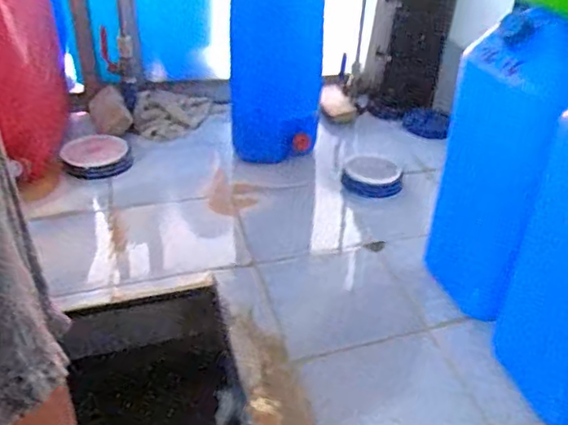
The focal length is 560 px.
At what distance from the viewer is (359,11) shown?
1.208 m

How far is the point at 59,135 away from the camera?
3.566 ft

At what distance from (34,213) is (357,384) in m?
0.585

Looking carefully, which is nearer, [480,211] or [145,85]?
[480,211]

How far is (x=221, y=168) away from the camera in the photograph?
1115mm

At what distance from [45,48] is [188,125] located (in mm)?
332

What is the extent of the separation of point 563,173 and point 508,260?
150 mm

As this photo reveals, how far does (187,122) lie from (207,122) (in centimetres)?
5.9

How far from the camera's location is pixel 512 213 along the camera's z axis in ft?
2.110

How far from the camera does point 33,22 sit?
96.7 cm

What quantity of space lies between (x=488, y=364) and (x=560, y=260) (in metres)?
0.182

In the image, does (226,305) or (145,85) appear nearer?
(226,305)

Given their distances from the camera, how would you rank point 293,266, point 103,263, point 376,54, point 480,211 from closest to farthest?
point 480,211 < point 293,266 < point 103,263 < point 376,54

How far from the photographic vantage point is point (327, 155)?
1.355 m

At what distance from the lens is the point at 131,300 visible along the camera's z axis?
857 mm

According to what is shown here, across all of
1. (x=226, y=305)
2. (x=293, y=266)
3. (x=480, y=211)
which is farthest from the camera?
(x=293, y=266)

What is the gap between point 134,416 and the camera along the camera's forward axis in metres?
0.956

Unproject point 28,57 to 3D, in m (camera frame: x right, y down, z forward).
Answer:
(-0.397, -0.248, 0.949)

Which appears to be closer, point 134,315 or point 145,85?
point 134,315

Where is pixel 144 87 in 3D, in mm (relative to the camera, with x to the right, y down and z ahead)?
(-286, -266, 1230)

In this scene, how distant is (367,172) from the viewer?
106.9 cm

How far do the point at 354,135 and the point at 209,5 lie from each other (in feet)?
1.460

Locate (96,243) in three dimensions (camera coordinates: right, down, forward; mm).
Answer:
(-335, 53, 1106)
